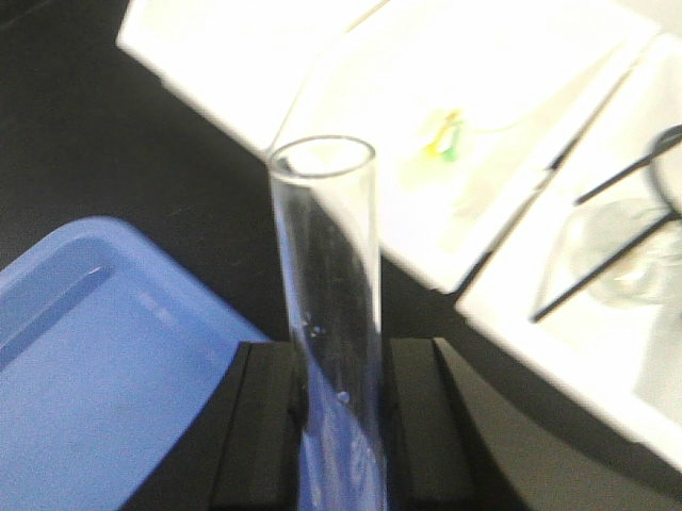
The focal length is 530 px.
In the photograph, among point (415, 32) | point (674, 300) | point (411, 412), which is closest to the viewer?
point (411, 412)

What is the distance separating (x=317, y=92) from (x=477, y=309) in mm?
169

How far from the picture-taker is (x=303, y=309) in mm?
99

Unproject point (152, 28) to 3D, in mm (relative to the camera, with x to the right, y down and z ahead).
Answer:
(-138, -157, 399)

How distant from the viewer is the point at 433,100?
0.434 m

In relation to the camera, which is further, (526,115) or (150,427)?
(526,115)

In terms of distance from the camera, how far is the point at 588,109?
35.8 centimetres

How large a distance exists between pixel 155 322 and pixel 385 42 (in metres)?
0.246

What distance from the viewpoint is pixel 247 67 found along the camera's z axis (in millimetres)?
431

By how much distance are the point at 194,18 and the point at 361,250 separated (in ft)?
1.261

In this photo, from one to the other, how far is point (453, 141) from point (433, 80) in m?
0.059

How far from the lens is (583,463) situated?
0.216 ft

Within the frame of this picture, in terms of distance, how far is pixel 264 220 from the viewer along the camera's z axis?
0.407m

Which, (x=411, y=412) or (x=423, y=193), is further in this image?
(x=423, y=193)

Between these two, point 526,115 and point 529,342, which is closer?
point 529,342

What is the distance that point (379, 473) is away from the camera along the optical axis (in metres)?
0.106

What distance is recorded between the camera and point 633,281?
352 mm

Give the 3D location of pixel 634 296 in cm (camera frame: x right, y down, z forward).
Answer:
(19.8, 3.9, 35.8)

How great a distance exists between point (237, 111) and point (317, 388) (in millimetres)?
324

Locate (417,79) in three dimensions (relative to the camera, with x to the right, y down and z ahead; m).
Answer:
(0.064, -0.130, 0.431)

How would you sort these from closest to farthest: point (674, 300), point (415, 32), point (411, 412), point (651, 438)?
point (411, 412)
point (651, 438)
point (674, 300)
point (415, 32)

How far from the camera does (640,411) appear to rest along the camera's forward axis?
12.82 inches

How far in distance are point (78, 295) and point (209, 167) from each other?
138 mm
